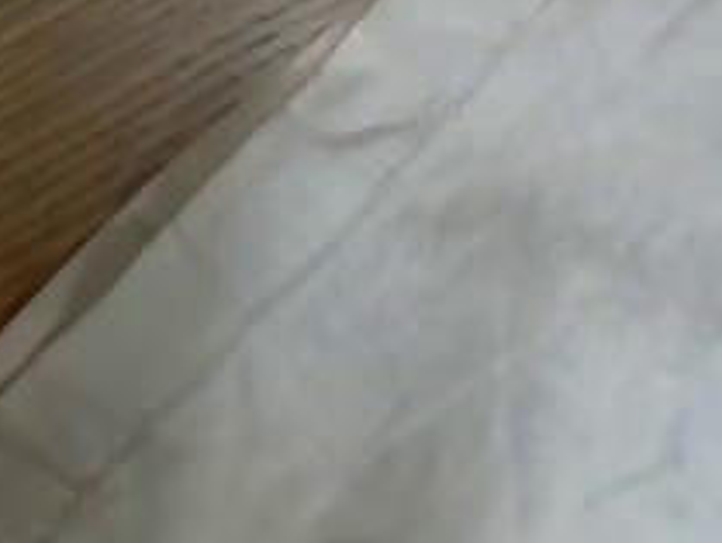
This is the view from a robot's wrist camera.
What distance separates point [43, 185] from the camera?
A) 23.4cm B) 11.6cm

A

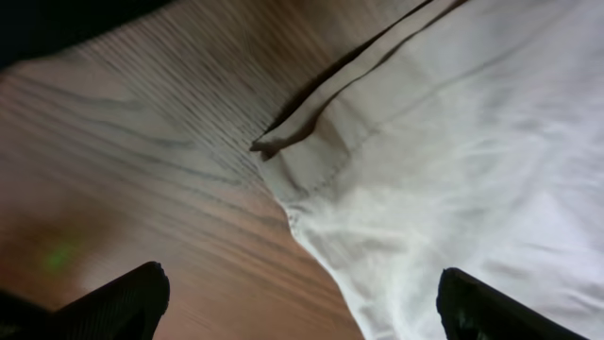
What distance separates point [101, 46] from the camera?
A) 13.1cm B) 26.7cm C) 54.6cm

A

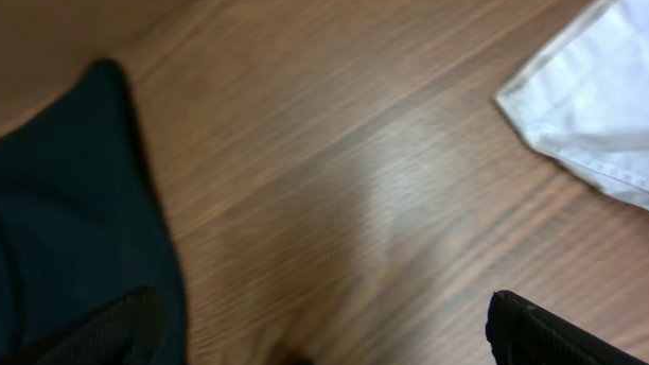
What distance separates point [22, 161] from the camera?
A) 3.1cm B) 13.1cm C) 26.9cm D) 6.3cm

C

